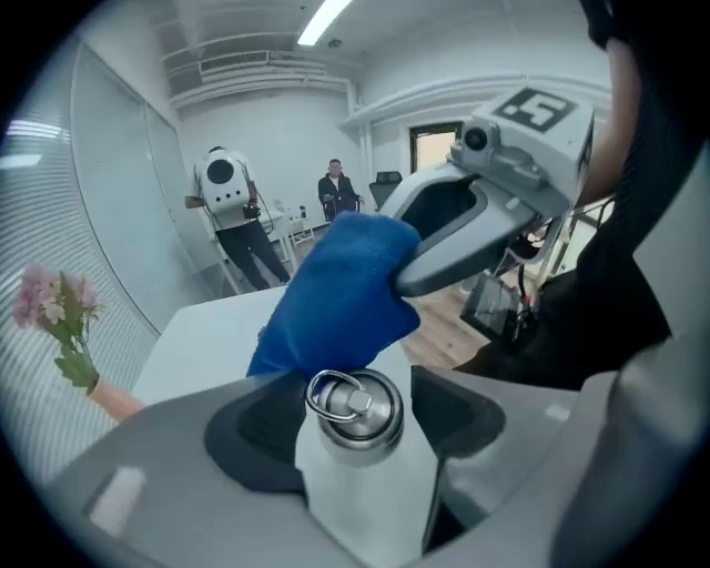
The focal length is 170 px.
### What's the range from the camera to pixel (330, 210)?
about 2.34 meters

### pixel (208, 254) further from lens than pixel (223, 352)
Yes or no?
yes

### How much extra depth does pixel (359, 176) have over pixel (257, 232)?
about 1.55 meters

### How far from the camera would you say pixel (312, 188) is?
about 2.48 meters

### Distance of pixel (335, 143) from the lens?
about 2.25 meters

### How long would a straight line from pixel (330, 210) to pixel (257, 232) be?
about 1.37 meters

### Can you measure pixel (335, 143) to pixel (223, 352)?
about 3.17 meters

